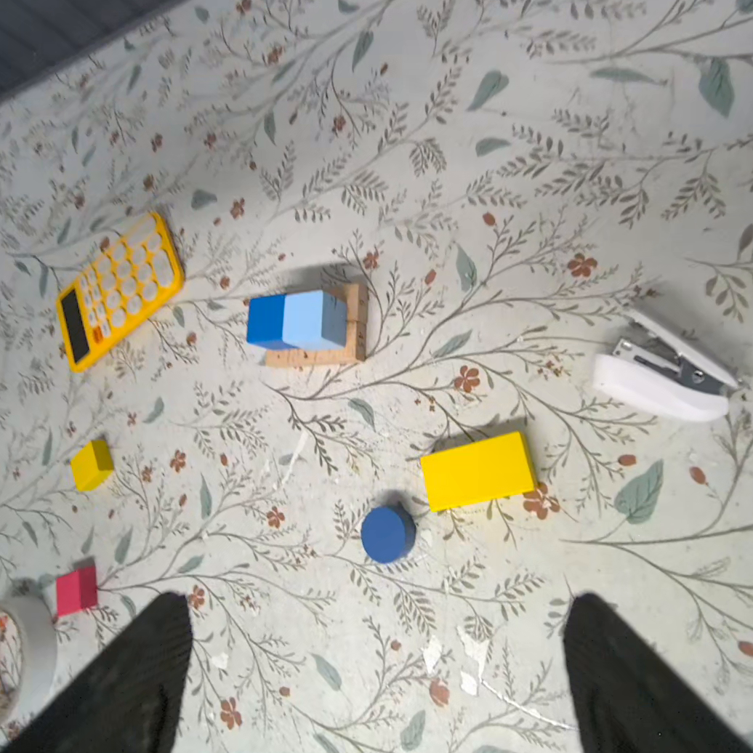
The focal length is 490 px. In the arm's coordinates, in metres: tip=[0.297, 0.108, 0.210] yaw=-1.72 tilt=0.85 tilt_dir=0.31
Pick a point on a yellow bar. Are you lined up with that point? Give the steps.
Yellow bar: at (477, 472)
Going straight down, the gripper lands at: (537, 531)
Gap right in the image ≈ -0.028 m
Gap up in the image ≈ 0.030 m
Image right, in the arm's axes = (cos(yaw), sin(yaw)) = (cos(-1.72), sin(-1.72)) = (-0.149, -0.989)
Image up, in the arm's axes = (-sin(yaw), cos(yaw)) = (0.989, -0.149)
Move = gap right × image right + gap up × image up = -0.028 × (-0.149, -0.989) + 0.030 × (0.989, -0.149) = (0.034, 0.023) m
Goal = tip + move = (0.297, 0.108) + (0.034, 0.023) = (0.331, 0.131) m
Distance to move = √(0.034² + 0.023²) = 0.041 m
Lined up (within 0.02 m)? 0.041 ≥ 0.02, so no
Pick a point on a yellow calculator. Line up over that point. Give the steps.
Yellow calculator: at (118, 288)
Going straight down, the gripper lands at: (537, 531)
Gap right in the image ≈ -0.348 m
Gap up in the image ≈ 0.187 m
Image right, in the arm's axes = (cos(yaw), sin(yaw)) = (cos(-1.72), sin(-1.72)) = (-0.149, -0.989)
Image up, in the arm's axes = (-sin(yaw), cos(yaw)) = (0.989, -0.149)
Move = gap right × image right + gap up × image up = -0.348 × (-0.149, -0.989) + 0.187 × (0.989, -0.149) = (0.237, 0.316) m
Goal = tip + move = (0.297, 0.108) + (0.237, 0.316) = (0.534, 0.424) m
Distance to move = √(0.237² + 0.316²) = 0.395 m
Lined up before moving (within 0.02 m)? 0.395 ≥ 0.02, so no
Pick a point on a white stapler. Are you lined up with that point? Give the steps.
White stapler: at (660, 375)
Going straight down, the gripper lands at: (537, 531)
Gap right in the image ≈ 0.066 m
Gap up in the image ≈ 0.070 m
Image right, in the arm's axes = (cos(yaw), sin(yaw)) = (cos(-1.72), sin(-1.72)) = (-0.149, -0.989)
Image up, in the arm's axes = (-sin(yaw), cos(yaw)) = (0.989, -0.149)
Move = gap right × image right + gap up × image up = 0.066 × (-0.149, -0.989) + 0.070 × (0.989, -0.149) = (0.059, -0.076) m
Goal = tip + move = (0.297, 0.108) + (0.059, -0.076) = (0.356, 0.032) m
Distance to move = √(0.059² + (-0.076)²) = 0.096 m
Lined up (within 0.02 m)? 0.096 ≥ 0.02, so no
